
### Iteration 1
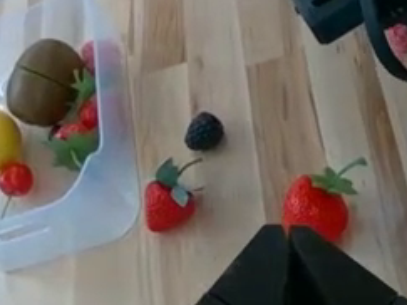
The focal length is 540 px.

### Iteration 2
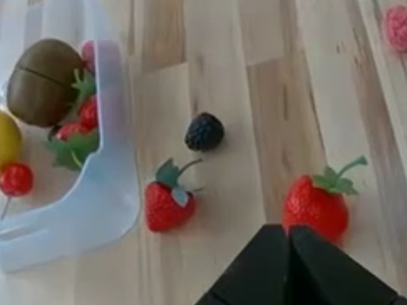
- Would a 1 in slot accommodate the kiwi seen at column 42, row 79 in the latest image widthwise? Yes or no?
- No
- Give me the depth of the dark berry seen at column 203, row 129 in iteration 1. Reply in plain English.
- That's 13.8 in.
